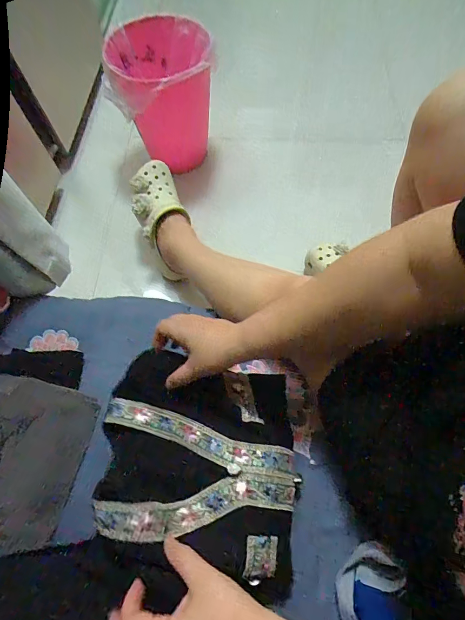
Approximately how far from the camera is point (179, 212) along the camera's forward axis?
798 millimetres

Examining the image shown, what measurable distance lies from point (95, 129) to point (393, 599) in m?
1.187

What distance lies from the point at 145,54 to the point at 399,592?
4.077ft

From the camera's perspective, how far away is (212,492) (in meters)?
0.437

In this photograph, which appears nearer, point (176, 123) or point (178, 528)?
point (178, 528)

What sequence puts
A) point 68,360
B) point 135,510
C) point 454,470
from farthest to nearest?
point 68,360 > point 454,470 > point 135,510

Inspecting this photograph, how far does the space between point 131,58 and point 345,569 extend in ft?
3.670

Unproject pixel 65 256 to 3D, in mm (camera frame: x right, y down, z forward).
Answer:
(-332, -107, 724)

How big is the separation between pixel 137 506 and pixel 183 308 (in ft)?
1.243

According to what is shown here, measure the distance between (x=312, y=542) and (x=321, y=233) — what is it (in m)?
0.589

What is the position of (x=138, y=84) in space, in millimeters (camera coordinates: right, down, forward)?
(-212, -507, 821)

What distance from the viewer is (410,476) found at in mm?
442

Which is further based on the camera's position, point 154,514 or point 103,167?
point 103,167

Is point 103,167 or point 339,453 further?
point 103,167

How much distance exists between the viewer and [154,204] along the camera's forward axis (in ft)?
2.682

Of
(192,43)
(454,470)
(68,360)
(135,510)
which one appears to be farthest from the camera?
(192,43)

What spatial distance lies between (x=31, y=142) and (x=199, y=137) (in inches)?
17.05

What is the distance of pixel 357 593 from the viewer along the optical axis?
0.436 meters

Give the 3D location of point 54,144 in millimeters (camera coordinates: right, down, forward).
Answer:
(-492, -458, 1012)

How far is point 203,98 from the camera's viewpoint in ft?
2.911

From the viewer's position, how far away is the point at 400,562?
42.5 centimetres

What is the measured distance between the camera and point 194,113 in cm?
92.5

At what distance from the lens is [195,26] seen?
89.6 cm
